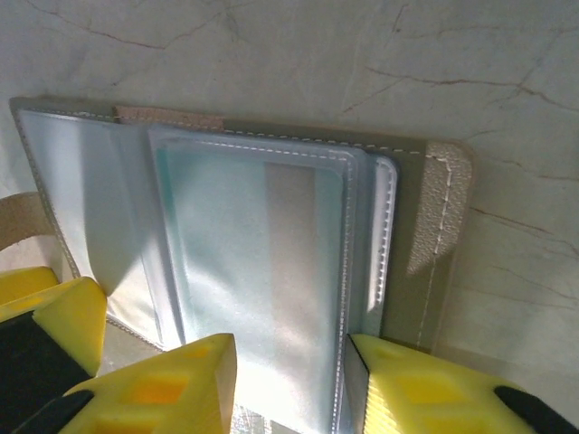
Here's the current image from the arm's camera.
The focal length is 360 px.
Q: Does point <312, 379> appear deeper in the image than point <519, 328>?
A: yes
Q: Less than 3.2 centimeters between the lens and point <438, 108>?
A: no
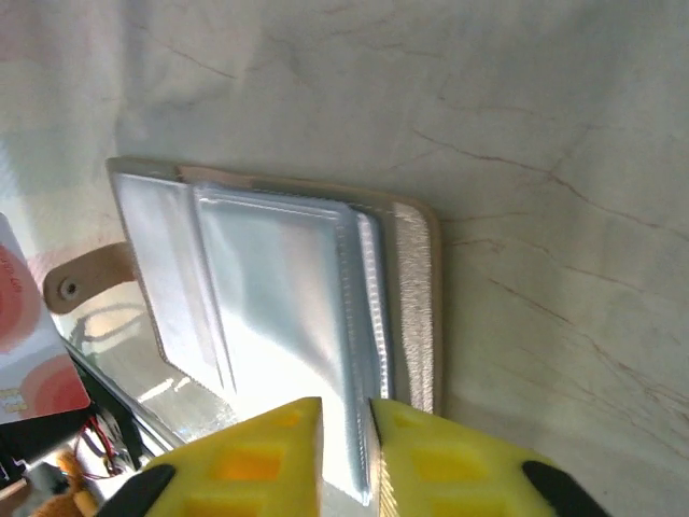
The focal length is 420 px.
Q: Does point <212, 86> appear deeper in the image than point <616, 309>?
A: yes
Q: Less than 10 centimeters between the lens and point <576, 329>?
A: yes
